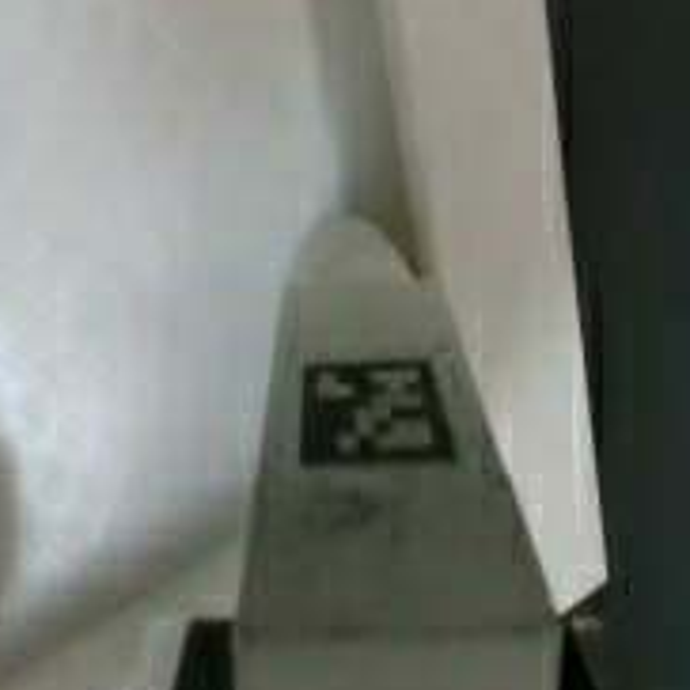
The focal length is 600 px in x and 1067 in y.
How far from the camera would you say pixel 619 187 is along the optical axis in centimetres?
15.0

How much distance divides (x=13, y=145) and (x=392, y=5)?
0.084 m

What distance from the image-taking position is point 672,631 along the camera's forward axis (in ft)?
0.570

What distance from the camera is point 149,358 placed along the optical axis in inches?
5.56

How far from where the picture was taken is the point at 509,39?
0.372 feet

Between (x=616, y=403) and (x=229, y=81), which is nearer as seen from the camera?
(x=229, y=81)

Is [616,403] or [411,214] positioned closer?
[411,214]

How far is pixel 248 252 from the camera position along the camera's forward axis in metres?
0.140

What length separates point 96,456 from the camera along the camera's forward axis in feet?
0.471

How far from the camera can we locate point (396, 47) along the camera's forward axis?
4.70 inches

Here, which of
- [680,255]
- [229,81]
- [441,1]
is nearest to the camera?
[441,1]

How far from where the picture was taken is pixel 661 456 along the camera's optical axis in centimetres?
16.4

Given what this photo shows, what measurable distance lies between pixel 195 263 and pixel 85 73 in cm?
3.2

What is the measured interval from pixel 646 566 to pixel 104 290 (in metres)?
0.149

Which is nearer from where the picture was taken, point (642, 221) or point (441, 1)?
point (441, 1)

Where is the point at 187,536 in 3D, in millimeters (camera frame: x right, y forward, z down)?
(-39, 149, 27)

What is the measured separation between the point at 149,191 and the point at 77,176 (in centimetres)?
1.6

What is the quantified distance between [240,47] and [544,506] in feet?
0.287

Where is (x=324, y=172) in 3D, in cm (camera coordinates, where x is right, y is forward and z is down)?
(-0.5, 13.9, -2.3)

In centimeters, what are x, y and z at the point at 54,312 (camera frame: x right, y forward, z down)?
(-6.7, 13.7, -0.4)

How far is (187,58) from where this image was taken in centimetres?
13.2

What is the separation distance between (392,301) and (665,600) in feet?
0.393

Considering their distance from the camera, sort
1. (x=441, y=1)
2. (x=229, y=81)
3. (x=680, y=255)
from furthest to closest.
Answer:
(x=680, y=255) → (x=229, y=81) → (x=441, y=1)
